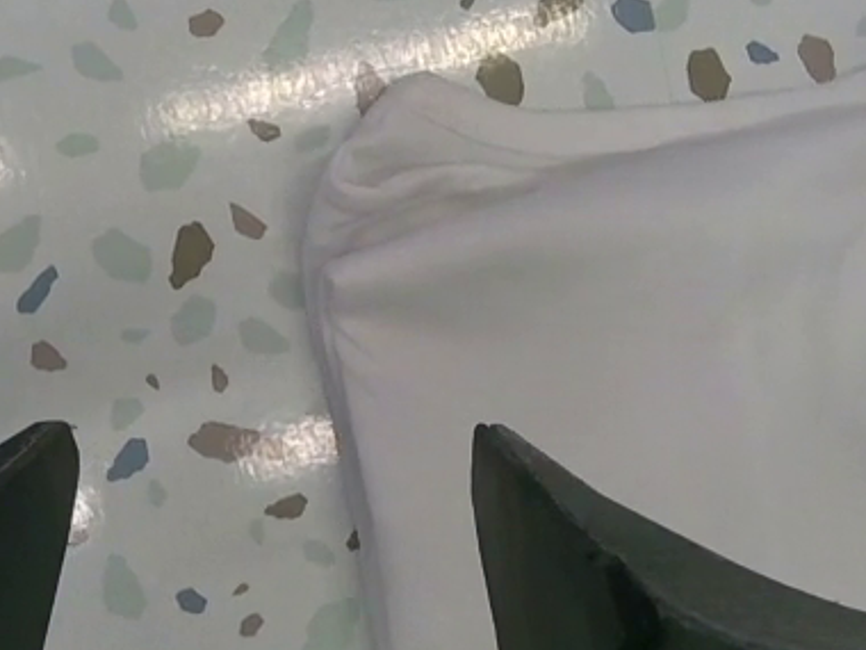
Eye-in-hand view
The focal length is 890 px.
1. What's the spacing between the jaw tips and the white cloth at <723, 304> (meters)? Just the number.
0.200
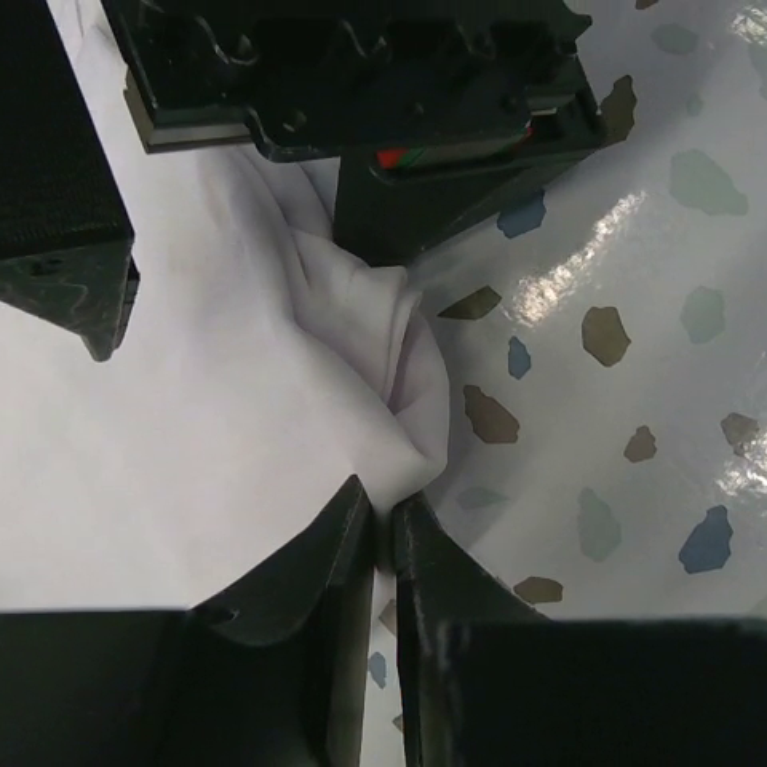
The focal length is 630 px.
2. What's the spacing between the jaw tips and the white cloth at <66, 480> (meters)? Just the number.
0.131
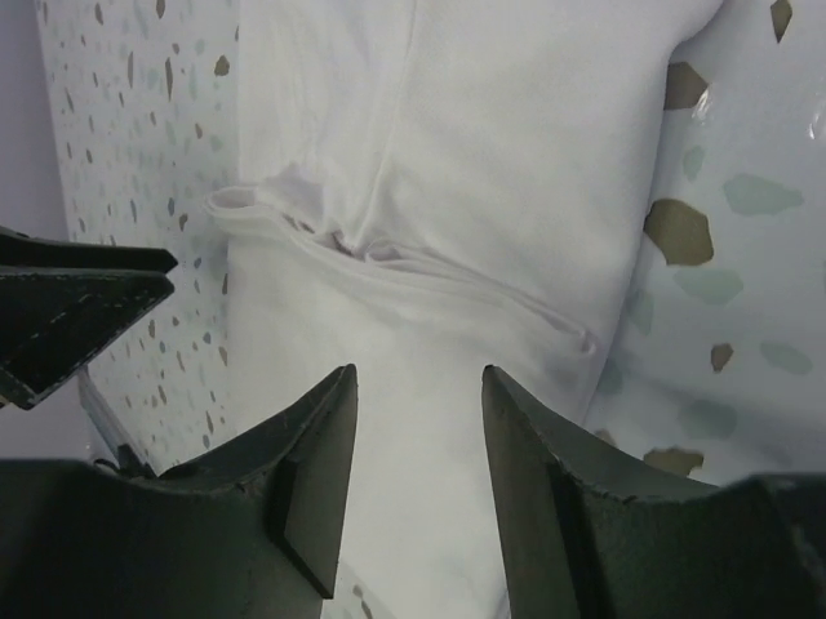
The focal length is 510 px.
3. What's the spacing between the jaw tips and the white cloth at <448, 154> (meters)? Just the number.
0.079
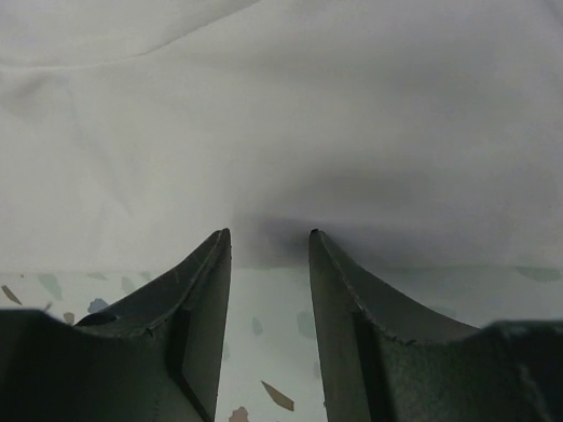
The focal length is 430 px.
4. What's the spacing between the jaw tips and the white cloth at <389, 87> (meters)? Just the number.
0.065
